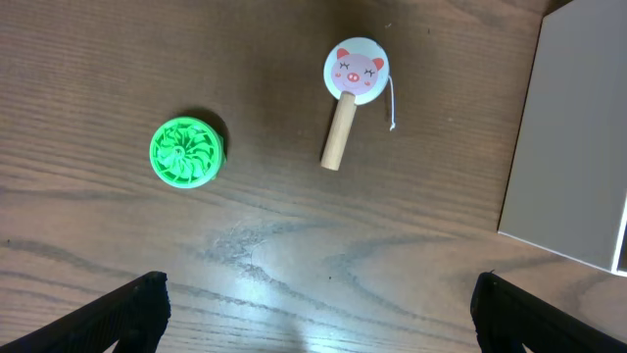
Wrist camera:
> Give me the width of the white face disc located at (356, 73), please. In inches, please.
Approx. 1.9 in
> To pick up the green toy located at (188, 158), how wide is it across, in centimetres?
Approx. 5.2 cm
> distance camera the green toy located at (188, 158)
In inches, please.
Approx. 9.0 in
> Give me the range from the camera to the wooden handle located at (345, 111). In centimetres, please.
Approx. 24.0 cm
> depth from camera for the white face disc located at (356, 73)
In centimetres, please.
Approx. 23.9 cm
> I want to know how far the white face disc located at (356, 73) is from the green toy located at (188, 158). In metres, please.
Approx. 0.138 m
